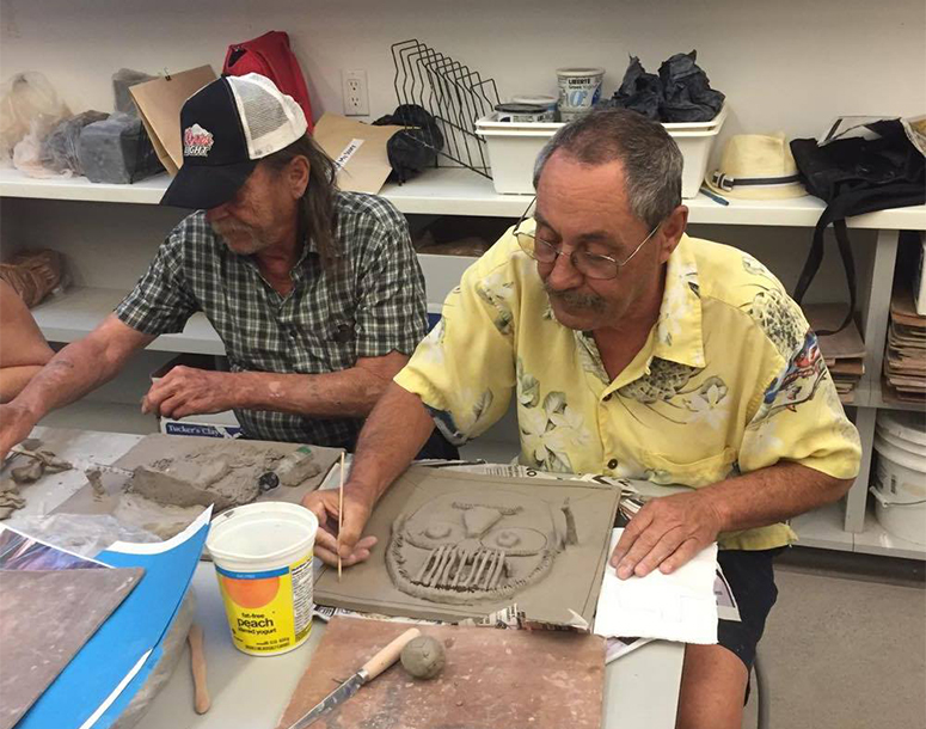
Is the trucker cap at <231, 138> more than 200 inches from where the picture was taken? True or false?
false

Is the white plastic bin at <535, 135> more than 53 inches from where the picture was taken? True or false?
true

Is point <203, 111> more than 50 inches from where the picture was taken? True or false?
true

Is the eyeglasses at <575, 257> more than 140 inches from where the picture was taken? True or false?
false

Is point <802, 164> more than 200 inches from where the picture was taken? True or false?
false

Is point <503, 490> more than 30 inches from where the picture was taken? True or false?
true

